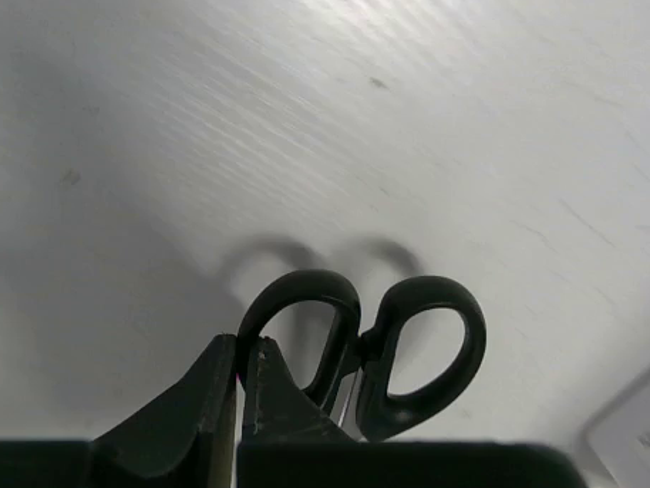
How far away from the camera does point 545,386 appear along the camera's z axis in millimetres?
204

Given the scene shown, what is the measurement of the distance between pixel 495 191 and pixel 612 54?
41 millimetres

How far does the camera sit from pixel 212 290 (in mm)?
152

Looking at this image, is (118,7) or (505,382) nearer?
(118,7)

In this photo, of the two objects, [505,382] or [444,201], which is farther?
[505,382]

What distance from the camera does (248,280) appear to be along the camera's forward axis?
0.502ft

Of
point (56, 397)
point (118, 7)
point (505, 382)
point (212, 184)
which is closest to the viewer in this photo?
point (118, 7)

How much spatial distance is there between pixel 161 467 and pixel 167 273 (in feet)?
0.299

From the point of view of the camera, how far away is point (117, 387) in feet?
0.527

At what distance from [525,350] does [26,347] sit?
0.158m

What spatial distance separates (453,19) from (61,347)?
0.430ft

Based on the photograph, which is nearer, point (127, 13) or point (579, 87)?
point (127, 13)

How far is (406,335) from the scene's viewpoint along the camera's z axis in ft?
0.576

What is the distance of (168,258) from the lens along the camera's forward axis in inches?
5.66

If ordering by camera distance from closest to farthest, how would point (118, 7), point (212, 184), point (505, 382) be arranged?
point (118, 7)
point (212, 184)
point (505, 382)

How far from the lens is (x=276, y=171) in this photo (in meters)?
0.140

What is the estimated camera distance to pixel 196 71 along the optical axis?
12.4 cm

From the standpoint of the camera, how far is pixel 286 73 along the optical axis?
129 mm

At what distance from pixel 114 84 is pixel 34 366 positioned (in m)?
0.085

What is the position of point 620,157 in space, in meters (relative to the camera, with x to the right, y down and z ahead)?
(0.080, -0.023, 0.162)

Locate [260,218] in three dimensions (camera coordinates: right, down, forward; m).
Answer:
(-0.017, -0.007, 0.145)

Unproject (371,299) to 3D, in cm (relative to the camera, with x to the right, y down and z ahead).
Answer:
(1.3, 1.6, 16.6)

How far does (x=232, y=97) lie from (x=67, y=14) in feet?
0.124
